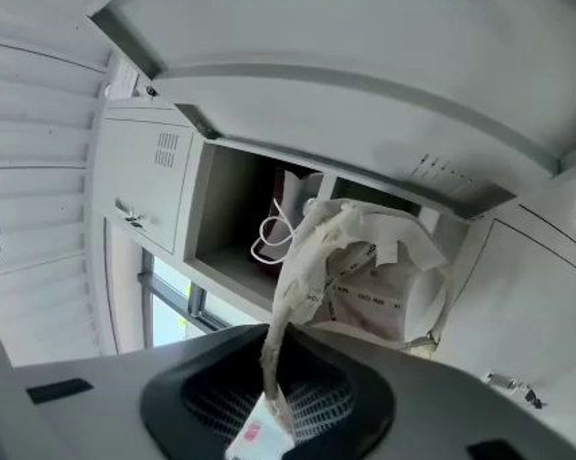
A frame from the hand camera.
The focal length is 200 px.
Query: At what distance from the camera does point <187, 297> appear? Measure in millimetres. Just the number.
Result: 1510
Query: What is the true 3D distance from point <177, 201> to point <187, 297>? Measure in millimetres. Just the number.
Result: 1439
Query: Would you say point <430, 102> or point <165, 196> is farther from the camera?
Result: point <165, 196>
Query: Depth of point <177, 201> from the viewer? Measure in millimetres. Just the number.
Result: 358
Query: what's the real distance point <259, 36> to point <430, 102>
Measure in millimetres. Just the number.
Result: 130
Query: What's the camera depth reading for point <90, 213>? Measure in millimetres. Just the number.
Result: 1113
